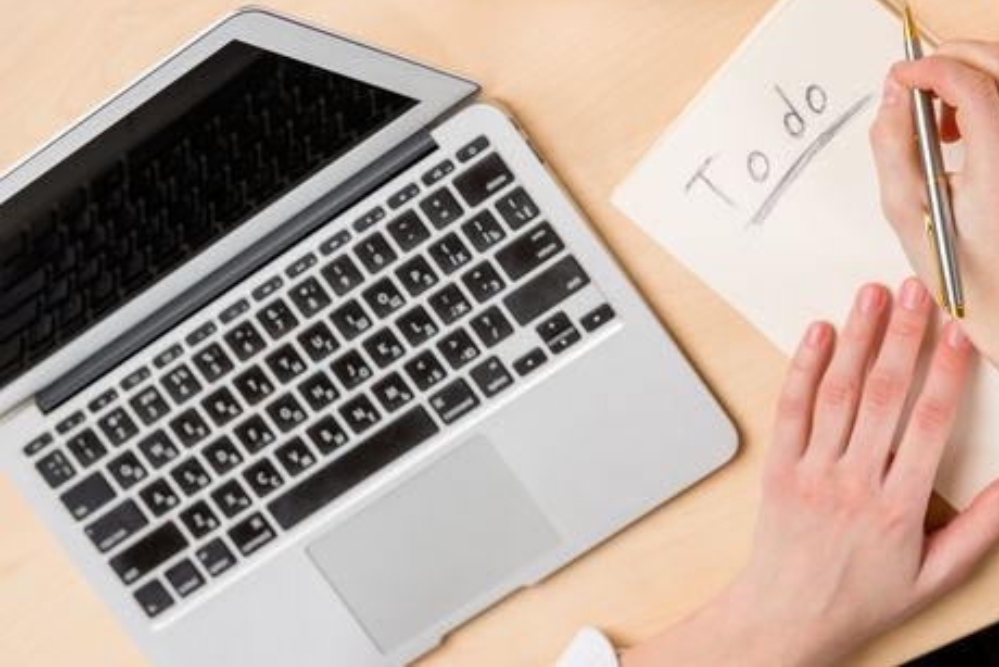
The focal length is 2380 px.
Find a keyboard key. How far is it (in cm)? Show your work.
Position in the image: (352, 468)
Edge pixels: (274, 518), (428, 418)
Size in the image = √((428 - 274)² + (518 - 418)²) = 184 px
Real size ≈ 8.9 cm
Distance from the camera = focal length · real size / size in the image = 2380 · 8.9 / 184 = 115.1 cm
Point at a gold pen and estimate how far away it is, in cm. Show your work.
Position in the image: (934, 187)
Edge pixels: (906, 5), (954, 316)
Size in the image = √((954 - 906)² + (316 - 5)²) = 315 px
Real size ≈ 14.1 cm
Distance from the camera = focal length · real size / size in the image = 2380 · 14.1 / 315 = 106.5 cm
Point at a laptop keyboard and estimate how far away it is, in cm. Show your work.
Position in the image: (320, 376)
Edge pixels: (81, 524), (550, 229)
Size in the image = √((550 - 81)² + (524 - 229)²) = 554 px
Real size ≈ 26.9 cm
Distance from the camera = focal length · real size / size in the image = 2380 · 26.9 / 554 = 115.6 cm
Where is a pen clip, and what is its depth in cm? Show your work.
Position in the image: (934, 263)
Edge pixels: (926, 211), (945, 307)
Size in the image = √((945 - 926)² + (307 - 211)²) = 98 px
Real size ≈ 4.4 cm
Distance from the camera = focal length · real size / size in the image = 2380 · 4.4 / 98 = 106.9 cm
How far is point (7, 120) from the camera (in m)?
1.182
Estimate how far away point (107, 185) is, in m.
1.109
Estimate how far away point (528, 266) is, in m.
1.135
